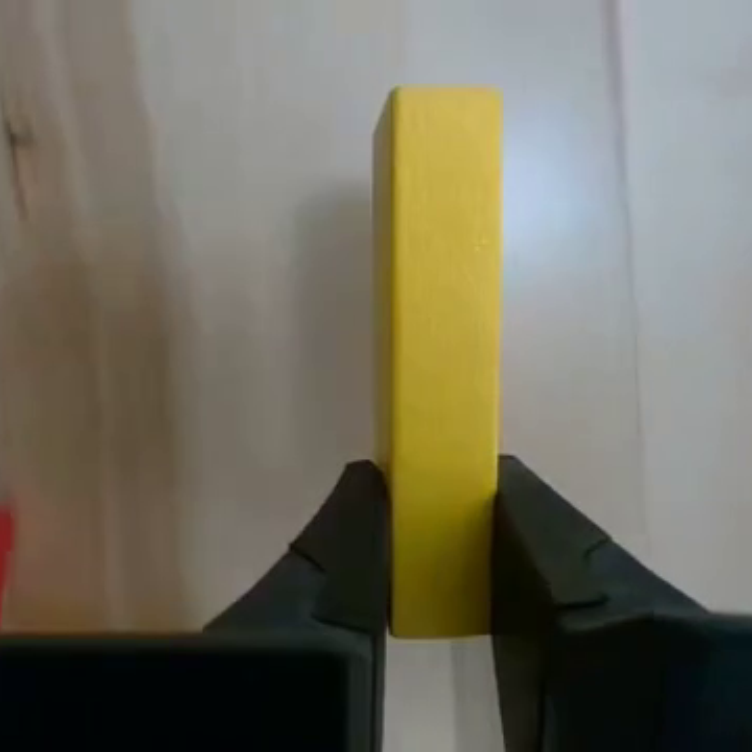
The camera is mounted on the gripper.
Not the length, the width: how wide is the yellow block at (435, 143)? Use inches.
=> That'd be about 0.6 in.
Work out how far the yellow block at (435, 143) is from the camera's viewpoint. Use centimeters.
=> The depth is 8.6 cm.
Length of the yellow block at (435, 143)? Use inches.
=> I make the yellow block at (435, 143) about 2.8 in.
